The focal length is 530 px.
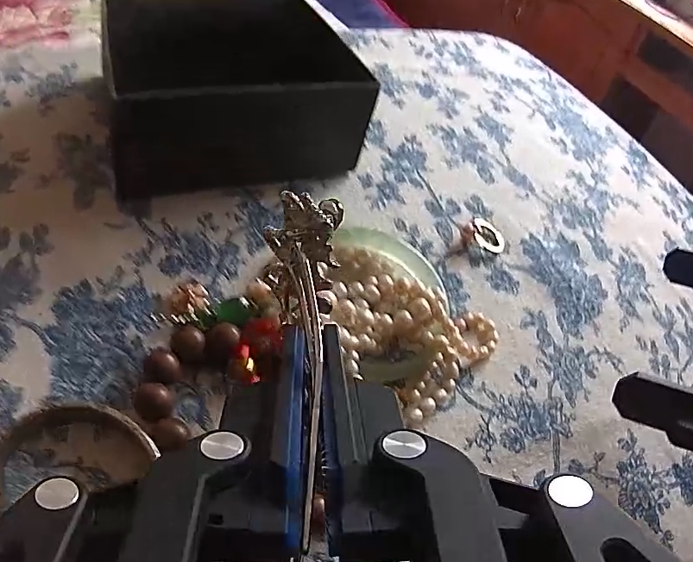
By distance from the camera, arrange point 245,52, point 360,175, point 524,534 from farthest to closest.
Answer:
point 245,52, point 360,175, point 524,534

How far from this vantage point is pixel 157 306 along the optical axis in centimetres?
20.3

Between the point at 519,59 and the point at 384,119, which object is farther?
the point at 519,59

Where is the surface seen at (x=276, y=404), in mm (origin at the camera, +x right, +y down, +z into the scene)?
(-12, 23, 95)

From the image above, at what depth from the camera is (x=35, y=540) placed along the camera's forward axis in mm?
56

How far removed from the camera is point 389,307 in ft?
0.706

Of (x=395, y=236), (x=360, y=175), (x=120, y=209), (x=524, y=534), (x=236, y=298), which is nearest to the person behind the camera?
(x=524, y=534)

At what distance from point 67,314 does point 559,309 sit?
0.227 m

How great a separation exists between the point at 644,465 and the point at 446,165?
0.669 ft

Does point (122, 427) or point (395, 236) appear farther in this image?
point (395, 236)

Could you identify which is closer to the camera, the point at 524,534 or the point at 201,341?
the point at 524,534

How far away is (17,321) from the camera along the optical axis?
0.587 ft

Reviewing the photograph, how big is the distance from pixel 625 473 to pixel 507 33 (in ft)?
5.053

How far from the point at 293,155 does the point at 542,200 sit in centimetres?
16.1

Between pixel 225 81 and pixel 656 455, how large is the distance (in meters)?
0.321

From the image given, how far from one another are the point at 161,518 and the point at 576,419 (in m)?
0.197

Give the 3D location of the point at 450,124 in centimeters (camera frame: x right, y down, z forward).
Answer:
(7.2, -10.5, 34.7)

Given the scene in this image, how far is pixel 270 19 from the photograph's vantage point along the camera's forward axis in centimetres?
31.1

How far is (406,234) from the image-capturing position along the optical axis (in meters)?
0.264

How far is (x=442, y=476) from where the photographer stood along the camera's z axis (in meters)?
0.077

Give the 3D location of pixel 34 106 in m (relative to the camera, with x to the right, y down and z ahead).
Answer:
(-0.184, -0.099, 0.262)

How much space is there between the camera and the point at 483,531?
65mm

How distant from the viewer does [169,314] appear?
202mm
